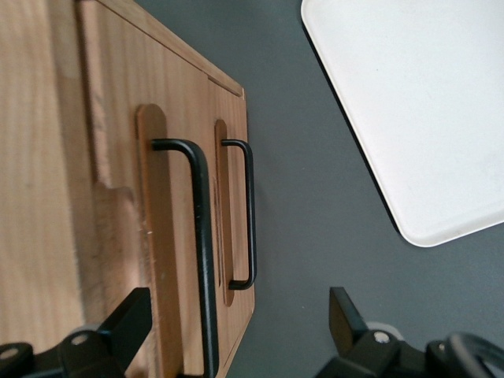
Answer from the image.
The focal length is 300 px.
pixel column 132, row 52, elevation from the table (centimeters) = 28.5
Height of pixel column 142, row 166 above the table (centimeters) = 29.0
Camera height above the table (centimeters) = 44.4
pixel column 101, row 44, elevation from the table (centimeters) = 31.1
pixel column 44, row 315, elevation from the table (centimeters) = 33.7
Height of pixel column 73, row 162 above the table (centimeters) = 33.1
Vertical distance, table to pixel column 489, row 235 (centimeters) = 0.0
